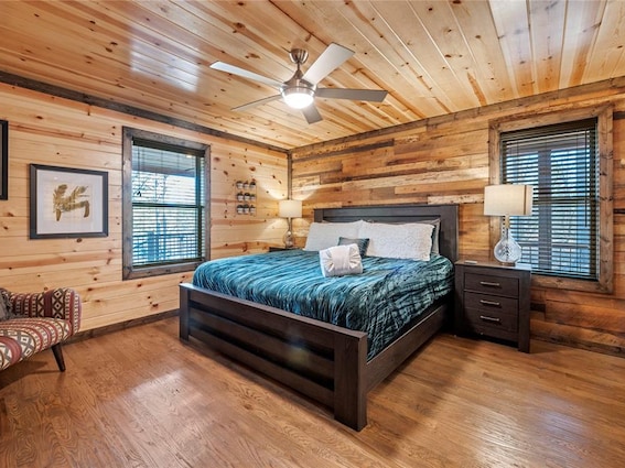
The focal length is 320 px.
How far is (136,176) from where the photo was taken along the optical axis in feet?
11.7

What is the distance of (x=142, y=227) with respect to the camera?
144 inches

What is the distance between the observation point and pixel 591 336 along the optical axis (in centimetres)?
301

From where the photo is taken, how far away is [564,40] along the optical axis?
2.27 m

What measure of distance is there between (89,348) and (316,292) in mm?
2311

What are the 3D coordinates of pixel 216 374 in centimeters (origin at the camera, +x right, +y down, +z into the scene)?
(-73, 108, 239)

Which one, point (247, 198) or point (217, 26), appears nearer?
point (217, 26)

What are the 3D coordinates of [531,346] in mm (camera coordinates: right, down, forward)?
(2048, 1054, 3064)

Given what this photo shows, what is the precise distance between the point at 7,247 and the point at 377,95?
3.31 meters

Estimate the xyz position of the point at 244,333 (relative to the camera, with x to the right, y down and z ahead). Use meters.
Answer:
(-0.53, 0.77, 2.45)

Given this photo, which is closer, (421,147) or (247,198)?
(421,147)

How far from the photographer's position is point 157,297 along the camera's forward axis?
12.1ft

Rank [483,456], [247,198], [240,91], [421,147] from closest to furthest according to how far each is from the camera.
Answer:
[483,456] < [240,91] < [421,147] < [247,198]

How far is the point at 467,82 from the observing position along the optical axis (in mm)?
2926

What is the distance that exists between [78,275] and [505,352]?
160 inches

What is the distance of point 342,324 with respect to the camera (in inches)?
76.6

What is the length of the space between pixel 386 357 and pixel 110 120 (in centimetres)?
348

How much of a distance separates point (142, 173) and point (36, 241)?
1.26 metres

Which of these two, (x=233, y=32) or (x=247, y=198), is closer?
(x=233, y=32)

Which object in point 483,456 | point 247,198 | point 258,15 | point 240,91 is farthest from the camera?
point 247,198

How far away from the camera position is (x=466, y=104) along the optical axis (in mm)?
3460

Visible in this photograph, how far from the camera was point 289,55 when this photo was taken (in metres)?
2.36

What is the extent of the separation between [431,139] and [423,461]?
3.38 m
